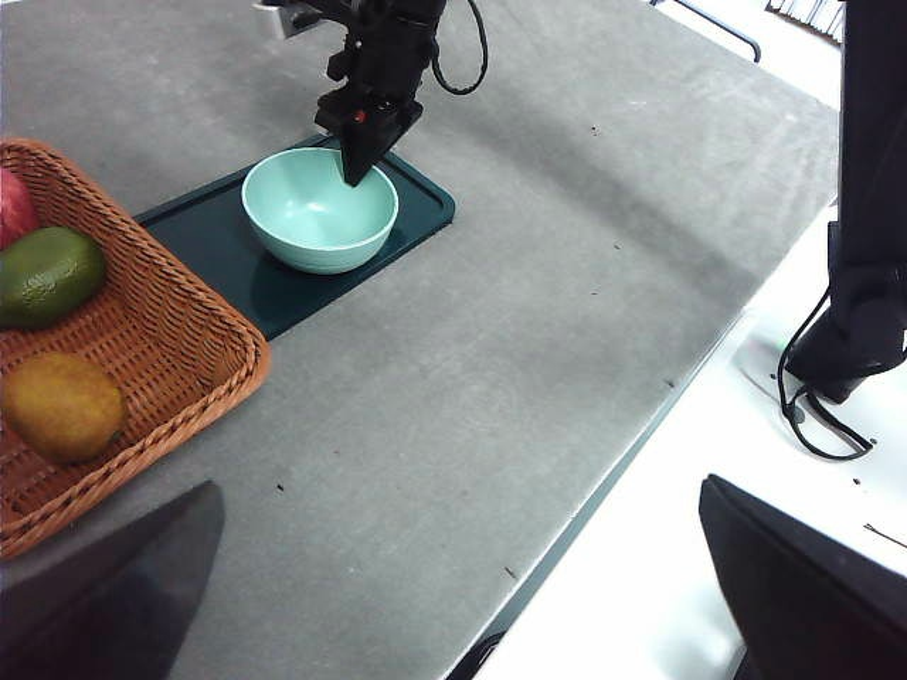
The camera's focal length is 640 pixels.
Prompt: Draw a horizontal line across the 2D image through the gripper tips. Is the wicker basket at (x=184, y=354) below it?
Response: No.

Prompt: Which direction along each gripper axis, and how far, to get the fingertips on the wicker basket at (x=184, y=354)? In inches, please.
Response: Move 8 inches left, 4 inches down and 12 inches forward.

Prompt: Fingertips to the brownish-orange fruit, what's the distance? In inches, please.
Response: 13 inches from the fingertips.

